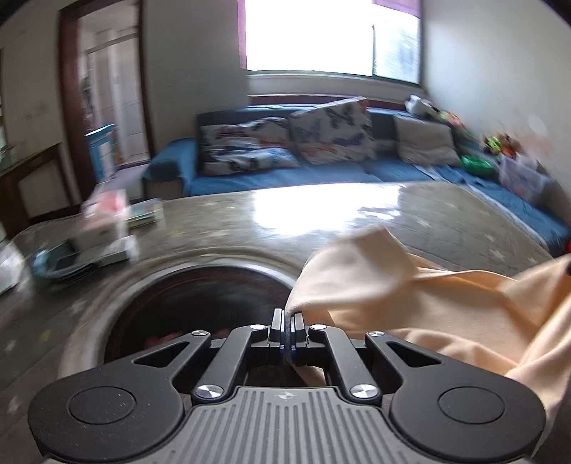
Input: The spot at (340, 362) to the spot at (125, 364), how far? (in cm)
Output: The estimated distance from the spot at (125, 364) to the spot at (340, 362) is 6.8 cm.
Input: distance from camera to the spot at (441, 218)? (in cm)
Output: The depth of the spot at (441, 218) is 43.0 cm.
Input: Which of these is closer to the viewer: the spot at (210, 218) or the spot at (340, 362)?
Output: Between the spot at (210, 218) and the spot at (340, 362), the one more in the foreground is the spot at (340, 362).
Input: the spot at (463, 115) vs the spot at (125, 364), which is further away
Output: Between the spot at (125, 364) and the spot at (463, 115), the one that lies farther from the camera is the spot at (463, 115).
Input: Camera distance of the spot at (65, 206)? (in cm)
Output: In this image, the depth of the spot at (65, 206) is roughly 179.5 cm.
Input: Tell me how far into the scene the spot at (75, 172) sits, measured from the camera. (in cm)
Output: From the viewpoint of this photo, the spot at (75, 172) is 171.3 cm away.
